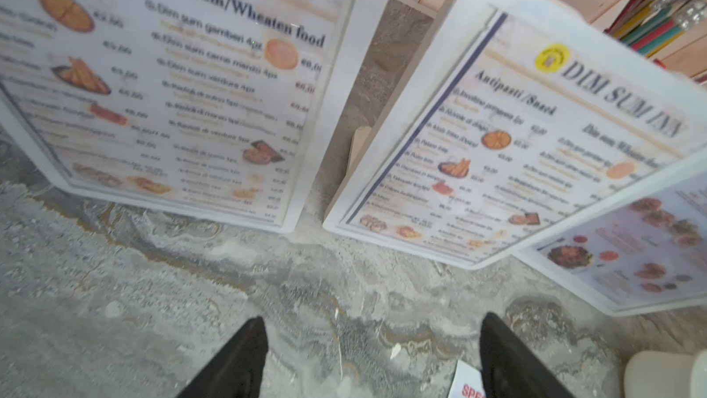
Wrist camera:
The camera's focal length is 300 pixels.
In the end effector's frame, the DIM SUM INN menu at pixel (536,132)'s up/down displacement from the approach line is 29 mm up.
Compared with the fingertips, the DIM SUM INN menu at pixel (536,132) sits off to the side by 87 mm right.
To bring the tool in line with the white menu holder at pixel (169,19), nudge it left.
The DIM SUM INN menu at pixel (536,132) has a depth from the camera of 156 mm.
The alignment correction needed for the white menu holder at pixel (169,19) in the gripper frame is 76 mm left and 82 mm up.
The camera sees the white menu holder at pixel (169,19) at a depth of 110 mm.
